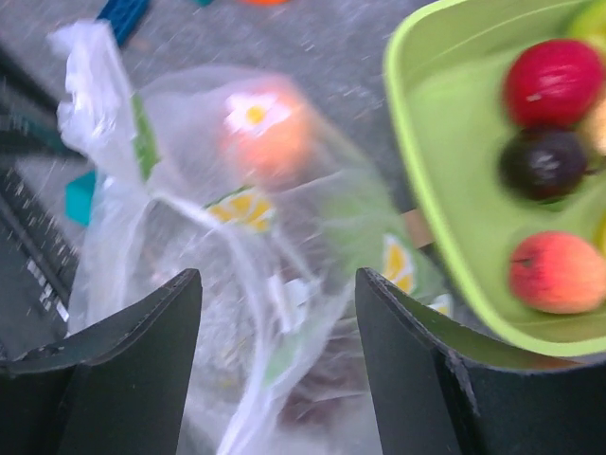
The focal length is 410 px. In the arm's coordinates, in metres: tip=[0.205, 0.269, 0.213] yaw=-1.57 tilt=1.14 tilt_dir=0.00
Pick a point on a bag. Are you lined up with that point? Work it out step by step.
Bag: pixel (240, 196)
Spot straight below the gripper: (282, 295)
Error right in the image: about -0.026 m
Error up in the image: about 0.063 m
Image right, in the arm's axes = (cos(yaw), sin(yaw)) = (cos(-1.57), sin(-1.57)) = (0.001, -1.000)
Image up, in the arm's axes = (-sin(yaw), cos(yaw)) = (1.000, 0.001)
Move = error right * image right + error up * image up = -0.026 * (0.001, -1.000) + 0.063 * (1.000, 0.001) = (0.063, 0.026) m
New position = tip + move = (0.205, 0.269) + (0.063, 0.026) = (0.268, 0.295) m
Distance to move = sqrt(0.063^2 + 0.026^2) = 0.068 m
Lined up (within 0.02 m)? 0.068 >= 0.02, so no
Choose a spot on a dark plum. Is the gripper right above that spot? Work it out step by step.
Dark plum: pixel (544, 158)
Spot straight below the gripper: (282, 295)
Error right in the image: about 0.198 m
Error up in the image: about 0.106 m
Image right, in the arm's axes = (cos(yaw), sin(yaw)) = (cos(-1.57), sin(-1.57)) = (0.001, -1.000)
Image up, in the arm's axes = (-sin(yaw), cos(yaw)) = (1.000, 0.001)
Move = error right * image right + error up * image up = 0.198 * (0.001, -1.000) + 0.106 * (1.000, 0.001) = (0.106, -0.198) m
New position = tip + move = (0.205, 0.269) + (0.106, -0.198) = (0.311, 0.071) m
Distance to move = sqrt(0.106^2 + (-0.198)^2) = 0.225 m
Lined up (within 0.02 m)? 0.225 >= 0.02, so no
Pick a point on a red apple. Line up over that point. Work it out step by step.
Red apple: pixel (556, 80)
Spot straight below the gripper: (282, 295)
Error right in the image: about 0.211 m
Error up in the image: about 0.167 m
Image right, in the arm's axes = (cos(yaw), sin(yaw)) = (cos(-1.57), sin(-1.57)) = (0.001, -1.000)
Image up, in the arm's axes = (-sin(yaw), cos(yaw)) = (1.000, 0.001)
Move = error right * image right + error up * image up = 0.211 * (0.001, -1.000) + 0.167 * (1.000, 0.001) = (0.167, -0.211) m
New position = tip + move = (0.205, 0.269) + (0.167, -0.211) = (0.372, 0.058) m
Distance to move = sqrt(0.167^2 + (-0.211)^2) = 0.269 m
Lined up before the move (within 0.02 m)? 0.269 >= 0.02, so no
